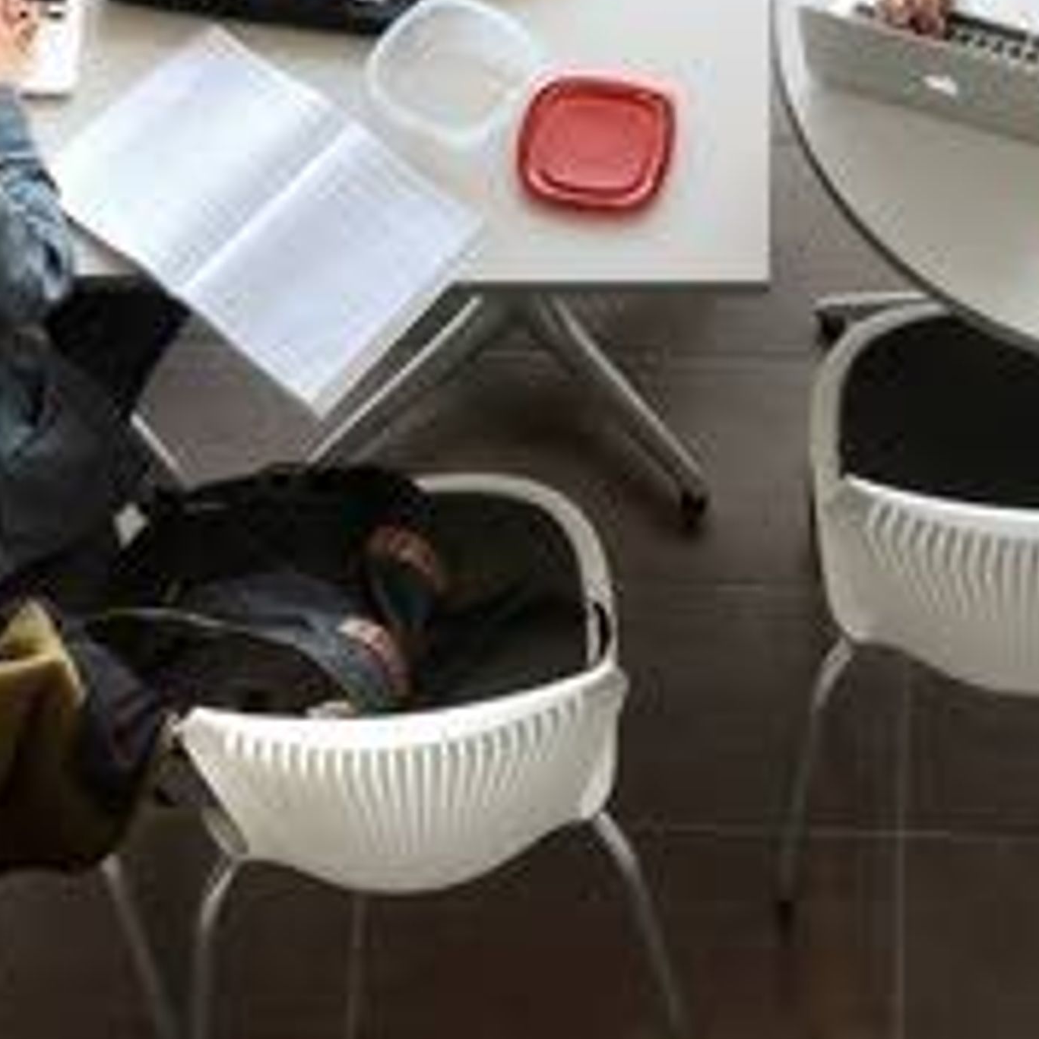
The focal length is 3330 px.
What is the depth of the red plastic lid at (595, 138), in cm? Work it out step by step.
Edge pixels: (513, 145), (678, 145)
True size ≈ 17.3 cm
Apparent size = 678 - 513 = 165 px
Depth = focal length * true size / apparent size = 3330 * 17.3 / 165 = 349.1 cm
